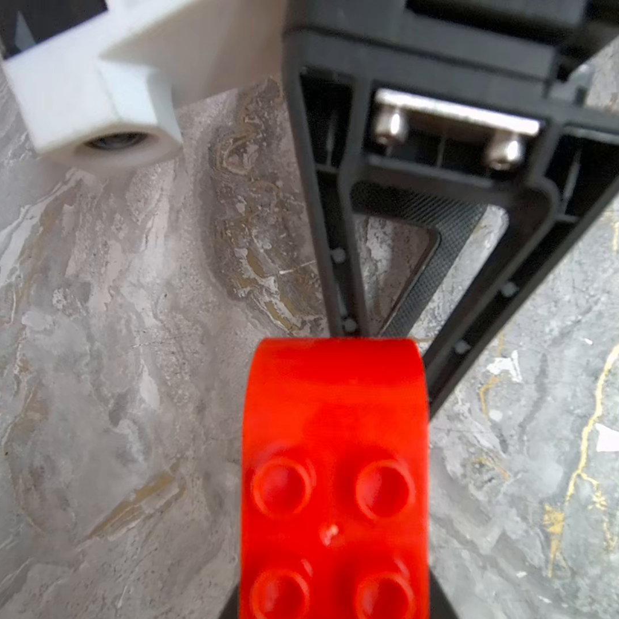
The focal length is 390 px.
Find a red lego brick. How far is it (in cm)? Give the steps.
Location: (366, 580)
Endpoints: (242, 494), (427, 494)
Apparent size = 427 - 242 = 185 px
True size: about 3.1 cm
Distance = focal length * true size / apparent size = 390 * 3.1 / 185 = 6.5 cm
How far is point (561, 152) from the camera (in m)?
0.07
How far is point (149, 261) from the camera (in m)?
0.18
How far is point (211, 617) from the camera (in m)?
0.16
